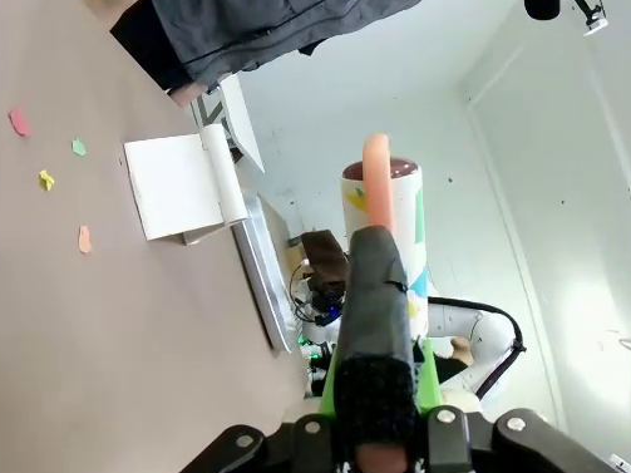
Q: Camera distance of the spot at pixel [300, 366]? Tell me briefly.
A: Depth: 43.8 in.
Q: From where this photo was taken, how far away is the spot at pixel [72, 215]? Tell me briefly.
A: 11.6 in from the camera.
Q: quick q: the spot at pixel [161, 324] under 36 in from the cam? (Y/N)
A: Y.
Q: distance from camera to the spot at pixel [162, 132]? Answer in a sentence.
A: It's roughly 22.7 in from the lens.
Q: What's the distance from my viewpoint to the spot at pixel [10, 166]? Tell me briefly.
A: Looks like 9.0 in.
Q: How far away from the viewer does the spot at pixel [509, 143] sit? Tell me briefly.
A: 139.7 in, roughly.
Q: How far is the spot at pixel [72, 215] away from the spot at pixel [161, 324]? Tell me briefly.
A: About 5.7 in.
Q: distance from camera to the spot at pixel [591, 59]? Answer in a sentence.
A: That's 82.3 in.
